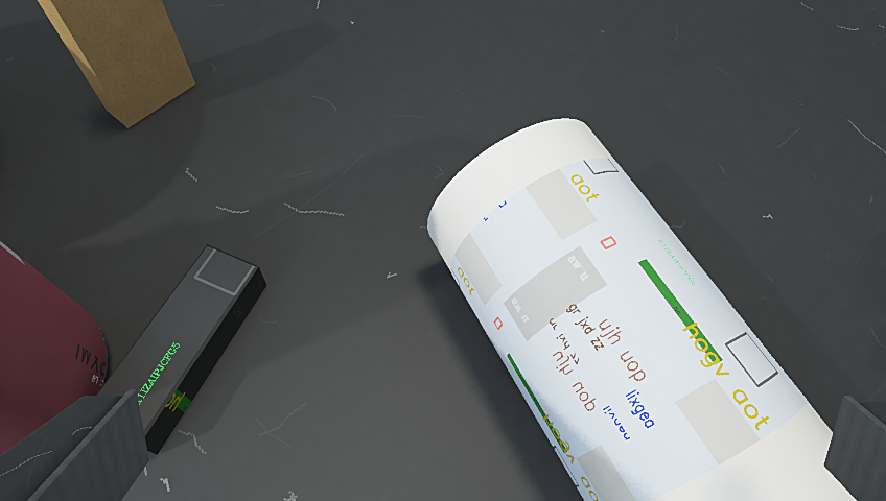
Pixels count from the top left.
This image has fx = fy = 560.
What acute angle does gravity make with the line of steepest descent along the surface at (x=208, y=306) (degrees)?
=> roughly 90°
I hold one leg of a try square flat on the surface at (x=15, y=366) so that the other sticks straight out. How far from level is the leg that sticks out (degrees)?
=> roughly 0°
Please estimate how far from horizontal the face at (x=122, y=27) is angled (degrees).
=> roughly 90°
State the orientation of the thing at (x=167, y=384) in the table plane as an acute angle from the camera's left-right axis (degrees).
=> roughly 67°
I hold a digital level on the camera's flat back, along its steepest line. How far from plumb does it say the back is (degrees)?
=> roughly 61°
